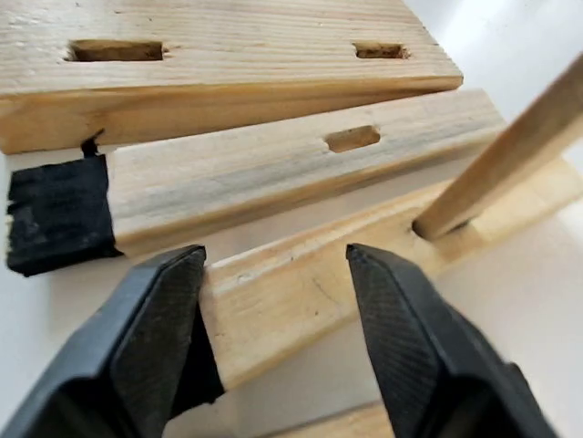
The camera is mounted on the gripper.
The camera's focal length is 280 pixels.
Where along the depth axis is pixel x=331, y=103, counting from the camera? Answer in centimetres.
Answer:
15.8
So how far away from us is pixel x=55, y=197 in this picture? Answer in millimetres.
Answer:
100
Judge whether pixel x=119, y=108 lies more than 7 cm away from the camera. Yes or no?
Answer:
yes
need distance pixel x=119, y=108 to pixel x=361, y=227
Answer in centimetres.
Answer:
11.3
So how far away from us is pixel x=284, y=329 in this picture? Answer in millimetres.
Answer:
95
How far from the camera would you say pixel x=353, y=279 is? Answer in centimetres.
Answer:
8.9
